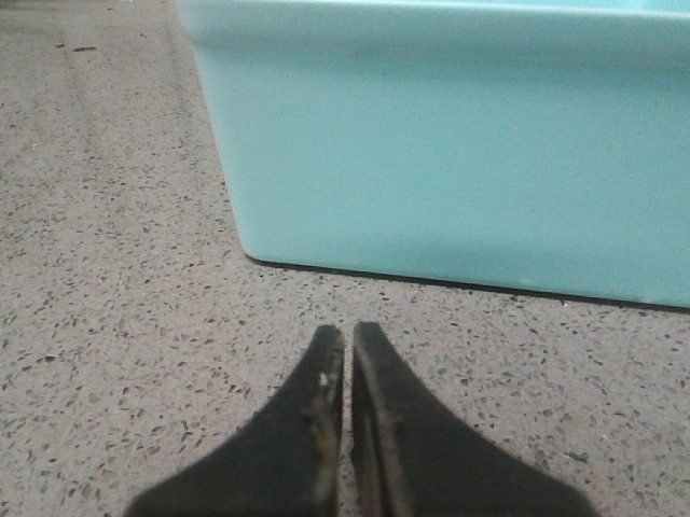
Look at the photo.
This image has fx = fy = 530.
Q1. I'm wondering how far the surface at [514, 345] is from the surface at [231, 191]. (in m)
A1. Just about 0.112 metres.

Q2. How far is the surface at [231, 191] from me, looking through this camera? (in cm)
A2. Estimated at 19.0 centimetres.

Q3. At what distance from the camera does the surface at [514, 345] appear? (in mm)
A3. Looks like 182 millimetres.

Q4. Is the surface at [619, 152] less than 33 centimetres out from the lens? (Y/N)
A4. Y

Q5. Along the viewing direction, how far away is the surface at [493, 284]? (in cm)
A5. Close to 19.9 centimetres.

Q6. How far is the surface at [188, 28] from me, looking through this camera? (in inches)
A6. Looks like 6.1 inches.

